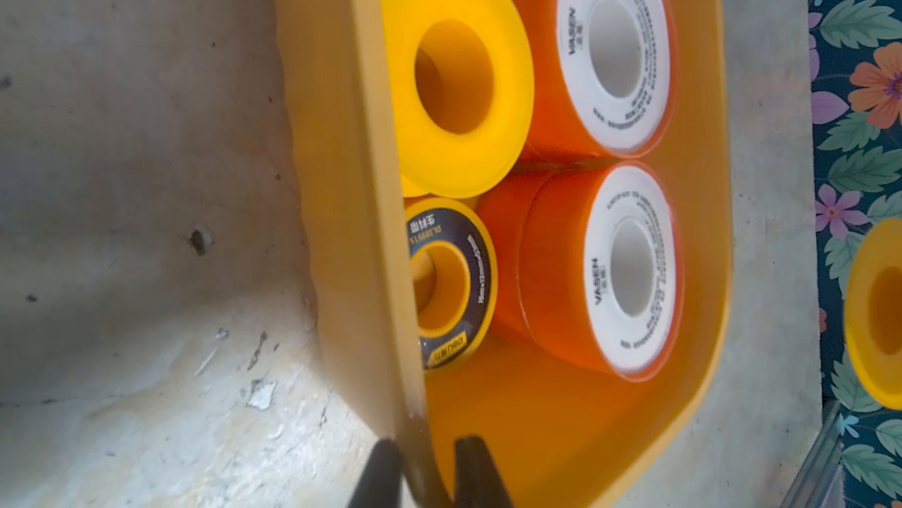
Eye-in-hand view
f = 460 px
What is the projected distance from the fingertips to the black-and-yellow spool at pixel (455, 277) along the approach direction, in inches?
2.0
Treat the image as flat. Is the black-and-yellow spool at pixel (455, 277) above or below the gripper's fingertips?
above
